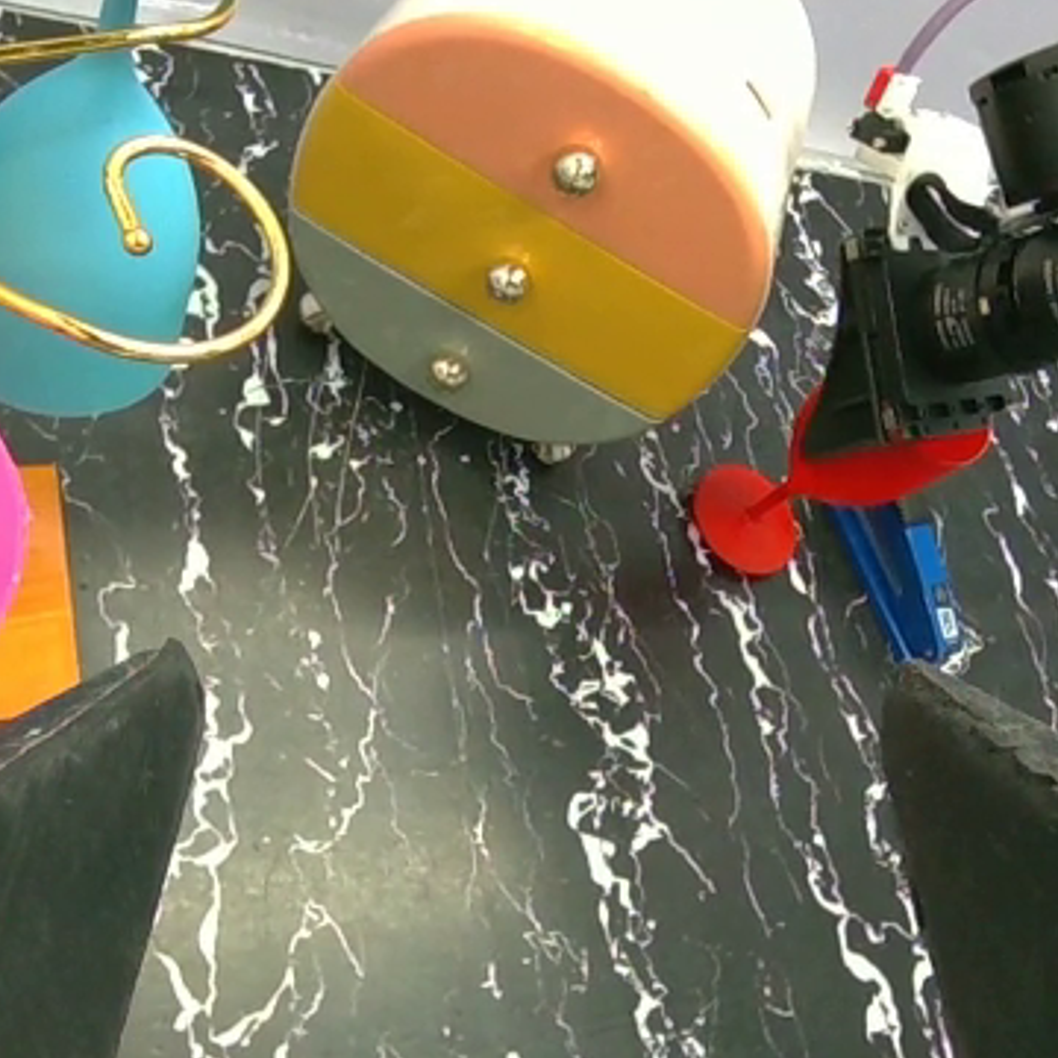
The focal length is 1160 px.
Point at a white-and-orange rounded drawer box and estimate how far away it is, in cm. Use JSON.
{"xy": [548, 163], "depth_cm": 50.1}
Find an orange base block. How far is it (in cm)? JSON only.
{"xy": [24, 668], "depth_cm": 48.8}
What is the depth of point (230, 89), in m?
0.710
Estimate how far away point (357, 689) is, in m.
0.570
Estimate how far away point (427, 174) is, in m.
0.523
